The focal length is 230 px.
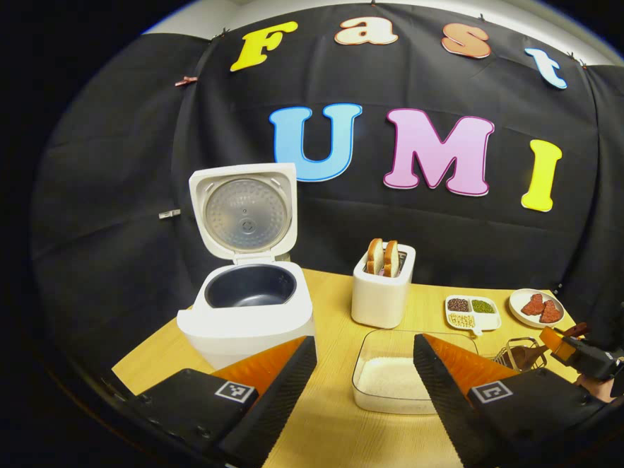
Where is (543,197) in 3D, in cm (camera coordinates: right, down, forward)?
(74.2, -14.7, 43.8)

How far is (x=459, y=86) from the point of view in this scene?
1.423 feet

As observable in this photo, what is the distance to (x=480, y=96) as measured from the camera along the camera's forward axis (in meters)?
0.413

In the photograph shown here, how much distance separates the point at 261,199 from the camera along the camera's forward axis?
1.613 ft

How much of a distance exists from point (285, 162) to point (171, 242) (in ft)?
2.199

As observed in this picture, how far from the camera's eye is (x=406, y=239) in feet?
2.298

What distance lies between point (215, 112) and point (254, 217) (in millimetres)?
678

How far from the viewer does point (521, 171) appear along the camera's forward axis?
453mm

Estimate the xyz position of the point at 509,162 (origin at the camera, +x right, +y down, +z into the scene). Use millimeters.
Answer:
(589, -265, 465)

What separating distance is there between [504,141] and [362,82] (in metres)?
0.507

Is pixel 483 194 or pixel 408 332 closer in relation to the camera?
pixel 408 332

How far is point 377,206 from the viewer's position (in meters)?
0.705

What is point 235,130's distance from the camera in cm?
80.4

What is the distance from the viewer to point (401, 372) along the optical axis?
32.8 cm

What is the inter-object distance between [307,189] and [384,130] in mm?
344

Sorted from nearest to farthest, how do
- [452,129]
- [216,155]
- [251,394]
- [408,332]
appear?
[251,394]
[408,332]
[452,129]
[216,155]

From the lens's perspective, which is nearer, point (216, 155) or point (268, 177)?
point (268, 177)
